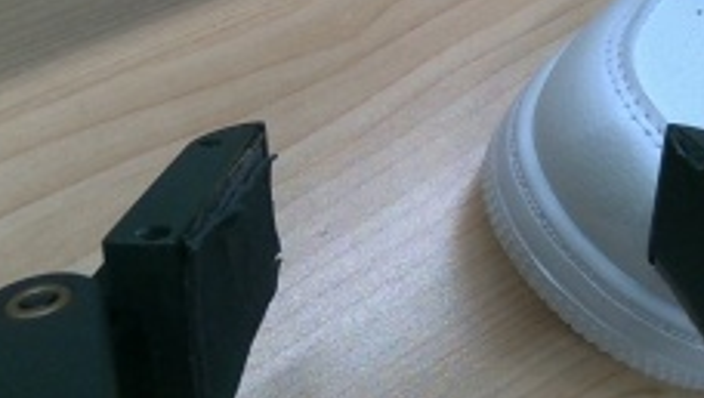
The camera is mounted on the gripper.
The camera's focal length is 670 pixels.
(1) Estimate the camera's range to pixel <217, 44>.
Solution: About 18.8 cm.
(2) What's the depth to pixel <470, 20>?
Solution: About 19.9 cm.
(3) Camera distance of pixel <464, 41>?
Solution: About 19.5 cm.
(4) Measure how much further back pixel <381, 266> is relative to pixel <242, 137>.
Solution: About 5.8 cm.
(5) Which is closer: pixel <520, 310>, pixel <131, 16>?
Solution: Pixel <520, 310>.
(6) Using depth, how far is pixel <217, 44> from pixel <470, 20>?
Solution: About 7.4 cm.
